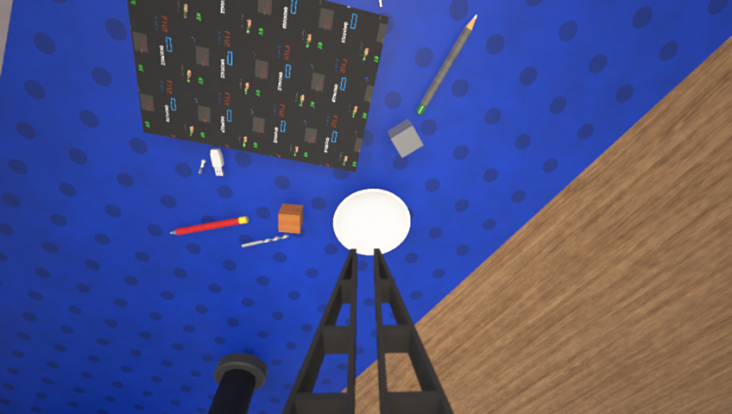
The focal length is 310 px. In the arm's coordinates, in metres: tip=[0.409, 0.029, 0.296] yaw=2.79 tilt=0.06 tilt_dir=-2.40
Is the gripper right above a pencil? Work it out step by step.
Pencil: at (445, 66)
Where the gripper would land: (358, 135)
Gap right in the image ≈ 0.095 m
Gap up in the image ≈ 0.069 m
Image right, in the arm's axes = (cos(yaw), sin(yaw)) = (cos(2.79), sin(2.79)) = (-0.939, 0.344)
Image up, in the arm's axes = (-sin(yaw), cos(yaw)) = (-0.344, -0.939)
Move = gap right × image right + gap up × image up = 0.095 × (-0.939, 0.344) + 0.069 × (-0.344, -0.939) = (-0.113, -0.032) m
New position = tip + move = (0.409, 0.029) + (-0.113, -0.032) = (0.296, -0.003) m
Distance to move = √((-0.113)² + (-0.032)²) = 0.117 m
Lined up (within 0.02 m)? 0.117 ≥ 0.02, so no
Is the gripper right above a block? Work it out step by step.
Block: at (405, 138)
Where the gripper would land: (358, 135)
Gap right in the image ≈ 0.050 m
Gap up in the image ≈ -0.001 m
Image right, in the arm's axes = (cos(yaw), sin(yaw)) = (cos(2.79), sin(2.79)) = (-0.939, 0.344)
Image up, in the arm's axes = (-sin(yaw), cos(yaw)) = (-0.344, -0.939)
Move = gap right × image right + gap up × image up = 0.050 × (-0.939, 0.344) + (-0.001) × (-0.344, -0.939) = (-0.047, 0.018) m
New position = tip + move = (0.409, 0.029) + (-0.047, 0.018) = (0.362, 0.047) m
Distance to move = √((-0.047)² + 0.018²) = 0.050 m
Lined up (within 0.02 m)? 0.050 ≥ 0.02, so no
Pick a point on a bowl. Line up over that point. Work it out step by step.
Bowl: at (371, 221)
Where the gripper would land: (358, 135)
Gap right in the image ≈ 0.016 m
Gap up in the image ≈ -0.124 m
Image right, in the arm's axes = (cos(yaw), sin(yaw)) = (cos(2.79), sin(2.79)) = (-0.939, 0.344)
Image up, in the arm's axes = (-sin(yaw), cos(yaw)) = (-0.344, -0.939)
Move = gap right × image right + gap up × image up = 0.016 × (-0.939, 0.344) + (-0.124) × (-0.344, -0.939) = (0.028, 0.122) m
New position = tip + move = (0.409, 0.029) + (0.028, 0.122) = (0.437, 0.151) m
Distance to move = √(0.028² + 0.122²) = 0.125 m
Already lined up (within 0.02 m)? 0.125 ≥ 0.02, so no
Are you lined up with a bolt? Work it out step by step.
Bolt: at (202, 166)
Where the gripper would land: (358, 135)
Gap right in the image ≈ -0.192 m
Gap up in the image ≈ -0.038 m
Image right, in the arm's axes = (cos(yaw), sin(yaw)) = (cos(2.79), sin(2.79)) = (-0.939, 0.344)
Image up, in the arm's axes = (-sin(yaw), cos(yaw)) = (-0.344, -0.939)
Move = gap right × image right + gap up × image up = -0.192 × (-0.939, 0.344) + (-0.038) × (-0.344, -0.939) = (0.193, -0.030) m
New position = tip + move = (0.409, 0.029) + (0.193, -0.030) = (0.602, -0.001) m
Distance to move = √(0.193² + (-0.030)²) = 0.195 m
Lined up (within 0.02 m)? 0.195 ≥ 0.02, so no
